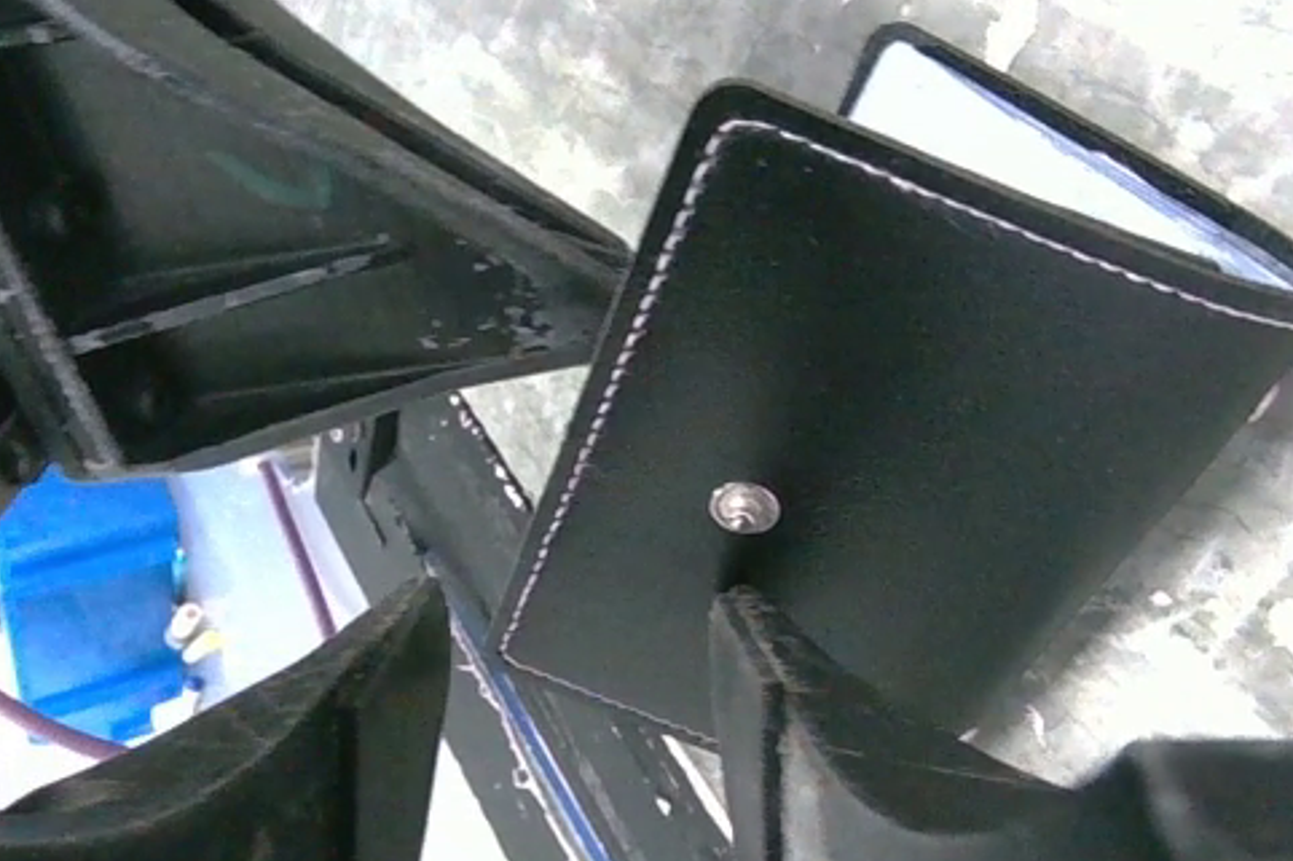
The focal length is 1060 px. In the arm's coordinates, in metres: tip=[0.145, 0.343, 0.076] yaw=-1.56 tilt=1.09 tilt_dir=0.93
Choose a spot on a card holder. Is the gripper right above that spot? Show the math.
Card holder: at (972, 382)
Going straight down, the gripper lands at: (607, 586)
Offset right in the image ≈ 0.037 m
Offset up in the image ≈ 0.034 m
Image right, in the arm's axes = (cos(yaw), sin(yaw)) = (cos(-1.56), sin(-1.56)) = (0.011, -1.000)
Image up, in the arm's axes = (-sin(yaw), cos(yaw)) = (1.000, 0.011)
Move = offset right * image right + offset up * image up = 0.037 * (0.011, -1.000) + 0.034 * (1.000, 0.011) = (0.034, -0.037) m
Target = tip + move = (0.145, 0.343) + (0.034, -0.037) = (0.179, 0.306) m
Distance to move = sqrt(0.034^2 + (-0.037)^2) = 0.050 m
Lined up (within 0.02 m)? 0.050 >= 0.02, so no
